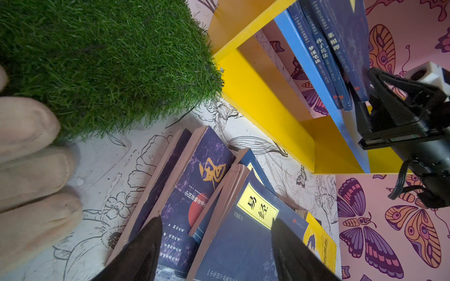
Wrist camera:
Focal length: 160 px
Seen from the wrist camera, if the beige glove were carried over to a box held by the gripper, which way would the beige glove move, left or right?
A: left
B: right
B
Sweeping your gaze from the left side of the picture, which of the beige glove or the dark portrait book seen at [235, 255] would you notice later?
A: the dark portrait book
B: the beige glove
A
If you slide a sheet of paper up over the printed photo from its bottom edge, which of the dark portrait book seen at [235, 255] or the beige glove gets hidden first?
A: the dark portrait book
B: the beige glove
A
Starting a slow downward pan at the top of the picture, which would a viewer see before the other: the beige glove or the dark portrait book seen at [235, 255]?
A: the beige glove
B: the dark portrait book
A
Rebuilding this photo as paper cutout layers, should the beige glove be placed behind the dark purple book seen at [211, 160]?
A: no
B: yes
A
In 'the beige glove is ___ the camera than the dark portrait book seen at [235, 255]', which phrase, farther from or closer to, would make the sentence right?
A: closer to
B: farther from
A
